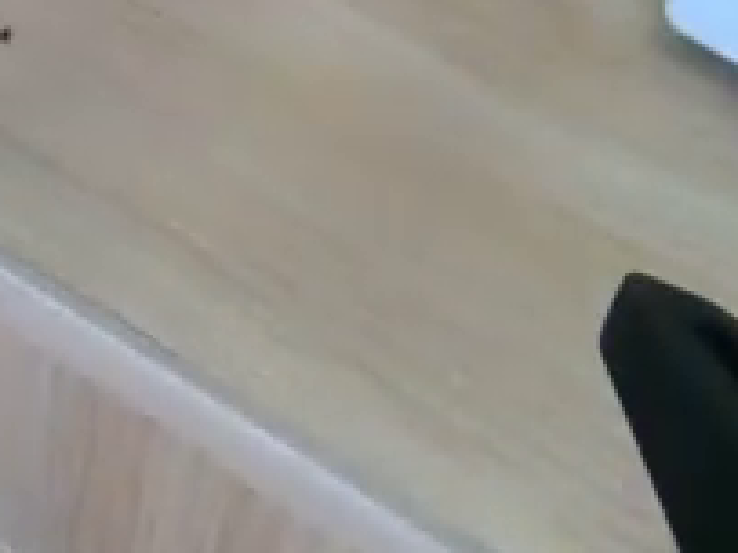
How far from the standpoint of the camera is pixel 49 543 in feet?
1.019

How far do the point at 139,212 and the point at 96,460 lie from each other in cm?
5.9

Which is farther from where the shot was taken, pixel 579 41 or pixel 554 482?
pixel 579 41

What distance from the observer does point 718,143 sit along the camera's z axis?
299 millimetres

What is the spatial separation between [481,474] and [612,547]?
0.027 metres

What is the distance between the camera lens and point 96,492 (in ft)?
0.889

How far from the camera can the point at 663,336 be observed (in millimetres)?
123

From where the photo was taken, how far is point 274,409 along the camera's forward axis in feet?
0.746

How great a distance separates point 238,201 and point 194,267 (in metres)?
0.020

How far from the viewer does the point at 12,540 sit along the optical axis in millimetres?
324

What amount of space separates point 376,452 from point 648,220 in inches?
3.53

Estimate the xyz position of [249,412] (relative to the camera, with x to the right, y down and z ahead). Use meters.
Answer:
(-0.023, 0.026, 0.225)

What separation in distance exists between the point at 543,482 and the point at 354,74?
0.103 meters

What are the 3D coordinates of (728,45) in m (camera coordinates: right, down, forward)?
(0.076, -0.050, 0.291)

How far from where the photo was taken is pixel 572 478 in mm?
239

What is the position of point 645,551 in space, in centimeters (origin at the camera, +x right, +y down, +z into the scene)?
(4.9, 5.1, 23.5)

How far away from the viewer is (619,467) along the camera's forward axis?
0.244 metres

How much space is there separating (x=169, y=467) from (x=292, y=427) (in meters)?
0.035

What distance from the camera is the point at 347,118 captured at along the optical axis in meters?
0.274
